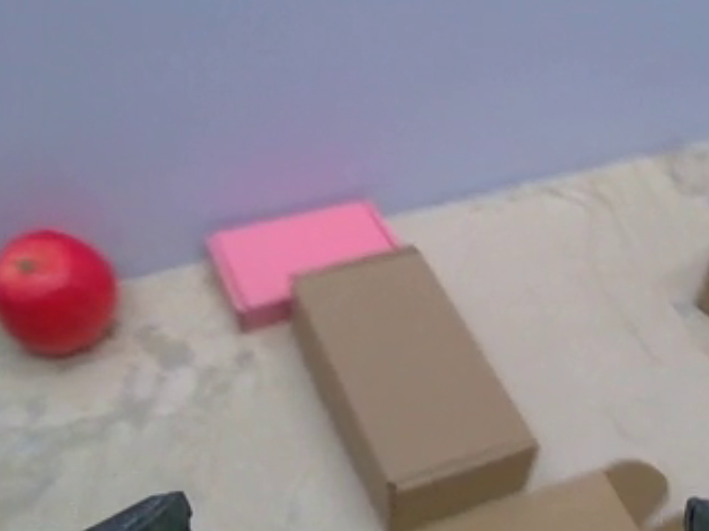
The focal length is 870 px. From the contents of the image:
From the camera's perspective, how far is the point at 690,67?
73.0 cm

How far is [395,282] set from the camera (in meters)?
0.577

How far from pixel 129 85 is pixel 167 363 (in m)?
0.177

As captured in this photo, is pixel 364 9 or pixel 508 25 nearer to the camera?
pixel 364 9

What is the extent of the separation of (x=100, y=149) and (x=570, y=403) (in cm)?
34.6

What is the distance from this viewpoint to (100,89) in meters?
0.562

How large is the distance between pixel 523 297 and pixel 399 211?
5.21 inches

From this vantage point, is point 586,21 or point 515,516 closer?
point 515,516

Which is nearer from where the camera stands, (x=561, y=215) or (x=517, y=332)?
(x=517, y=332)

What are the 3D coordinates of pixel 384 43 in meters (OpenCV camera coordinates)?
(0.022, -0.149, 0.610)

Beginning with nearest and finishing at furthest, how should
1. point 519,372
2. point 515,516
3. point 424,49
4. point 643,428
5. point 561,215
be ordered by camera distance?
1. point 515,516
2. point 643,428
3. point 519,372
4. point 424,49
5. point 561,215

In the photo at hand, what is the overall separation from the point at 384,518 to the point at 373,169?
0.286 meters

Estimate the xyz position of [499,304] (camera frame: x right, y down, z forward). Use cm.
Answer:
(10.8, 2.9, 63.6)

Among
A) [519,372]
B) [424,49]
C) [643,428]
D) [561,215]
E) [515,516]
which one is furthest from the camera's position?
[561,215]

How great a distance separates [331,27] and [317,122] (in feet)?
0.230

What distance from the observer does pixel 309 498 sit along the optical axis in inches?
20.28

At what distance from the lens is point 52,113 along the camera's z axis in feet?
1.839

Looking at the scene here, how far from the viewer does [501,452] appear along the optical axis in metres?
0.479

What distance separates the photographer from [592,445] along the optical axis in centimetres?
54.0

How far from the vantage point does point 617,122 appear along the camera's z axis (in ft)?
2.431

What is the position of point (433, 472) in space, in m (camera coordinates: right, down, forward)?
(0.043, 0.114, 0.468)

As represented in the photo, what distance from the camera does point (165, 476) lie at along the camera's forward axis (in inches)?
20.81

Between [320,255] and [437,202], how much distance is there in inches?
5.33
